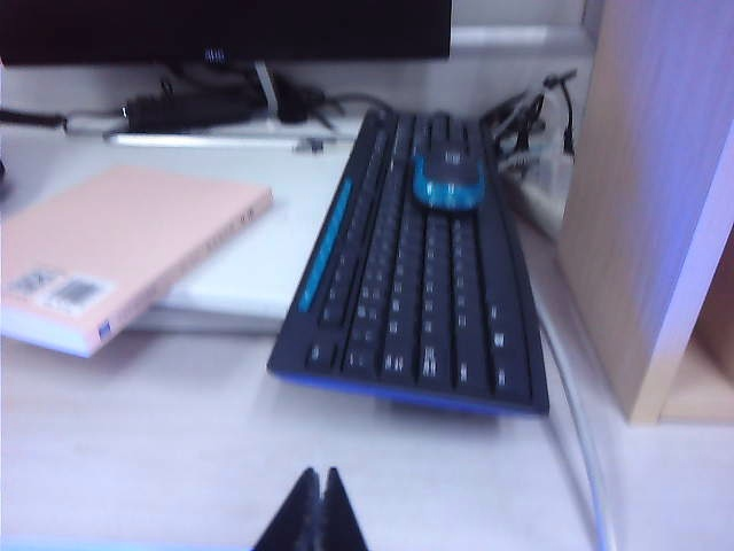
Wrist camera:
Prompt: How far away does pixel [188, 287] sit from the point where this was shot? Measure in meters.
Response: 0.351 meters

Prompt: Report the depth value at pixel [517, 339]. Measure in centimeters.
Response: 29.0 centimeters

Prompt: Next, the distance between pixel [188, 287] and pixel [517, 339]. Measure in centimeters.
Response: 21.5 centimeters

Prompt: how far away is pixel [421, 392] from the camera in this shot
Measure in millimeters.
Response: 256 millimeters

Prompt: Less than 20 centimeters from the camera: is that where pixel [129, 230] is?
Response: nope

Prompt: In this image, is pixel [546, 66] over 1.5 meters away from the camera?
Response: nope

